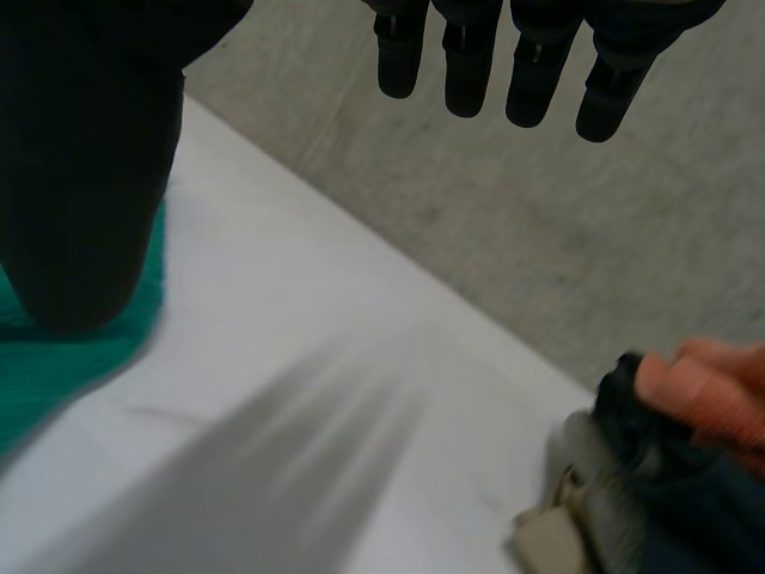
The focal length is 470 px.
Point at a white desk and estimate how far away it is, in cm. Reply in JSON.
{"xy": [295, 356], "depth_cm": 33.1}
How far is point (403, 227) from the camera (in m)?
0.70
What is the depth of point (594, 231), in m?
0.62
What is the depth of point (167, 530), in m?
0.19
